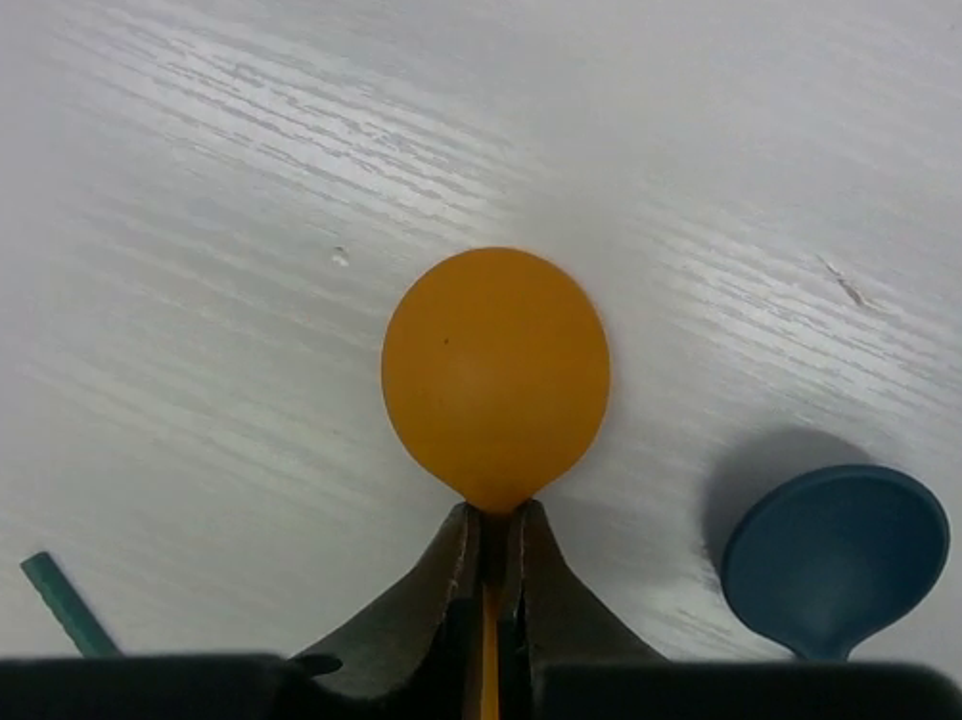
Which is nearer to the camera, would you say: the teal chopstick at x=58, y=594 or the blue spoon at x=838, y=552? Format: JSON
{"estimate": "blue spoon"}
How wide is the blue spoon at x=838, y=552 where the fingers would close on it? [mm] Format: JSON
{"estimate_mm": 40}
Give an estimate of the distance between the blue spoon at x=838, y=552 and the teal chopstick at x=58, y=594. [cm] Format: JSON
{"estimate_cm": 15.6}
